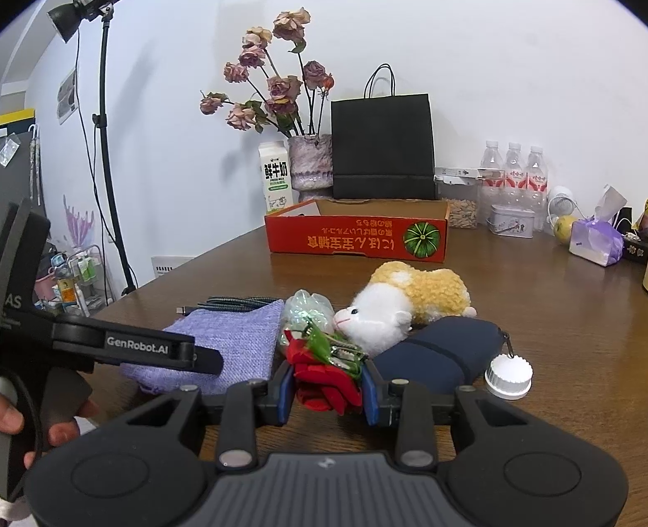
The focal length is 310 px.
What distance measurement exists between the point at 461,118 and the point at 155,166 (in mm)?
1169

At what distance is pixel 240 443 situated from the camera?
0.06m

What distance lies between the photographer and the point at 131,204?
1275mm

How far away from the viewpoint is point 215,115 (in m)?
0.96

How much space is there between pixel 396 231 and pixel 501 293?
0.636 ft

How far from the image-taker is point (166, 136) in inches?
42.20

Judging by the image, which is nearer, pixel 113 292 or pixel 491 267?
pixel 491 267

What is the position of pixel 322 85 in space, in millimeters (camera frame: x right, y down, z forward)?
(-5, -427, 649)

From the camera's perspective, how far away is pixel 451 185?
2.214 ft

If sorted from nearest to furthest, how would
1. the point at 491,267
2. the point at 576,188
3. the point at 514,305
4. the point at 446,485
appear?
the point at 446,485, the point at 514,305, the point at 491,267, the point at 576,188

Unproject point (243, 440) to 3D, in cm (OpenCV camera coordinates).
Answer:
(-1.8, 3.9, 5.9)

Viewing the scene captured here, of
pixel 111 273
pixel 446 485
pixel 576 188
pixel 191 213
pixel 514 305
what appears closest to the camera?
pixel 446 485

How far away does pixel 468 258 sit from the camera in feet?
1.60

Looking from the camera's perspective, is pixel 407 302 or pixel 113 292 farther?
pixel 113 292

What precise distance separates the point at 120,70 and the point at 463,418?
5.761 ft

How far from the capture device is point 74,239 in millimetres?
1624

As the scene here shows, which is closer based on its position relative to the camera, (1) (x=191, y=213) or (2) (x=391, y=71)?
(2) (x=391, y=71)

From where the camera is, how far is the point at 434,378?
0.17 metres

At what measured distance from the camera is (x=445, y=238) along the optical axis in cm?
45.4

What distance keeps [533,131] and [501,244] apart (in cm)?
37.2

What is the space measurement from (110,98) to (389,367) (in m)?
1.75

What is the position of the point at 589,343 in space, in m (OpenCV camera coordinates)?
(0.279, 0.075, 0.224)

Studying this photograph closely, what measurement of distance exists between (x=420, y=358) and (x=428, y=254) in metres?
0.31
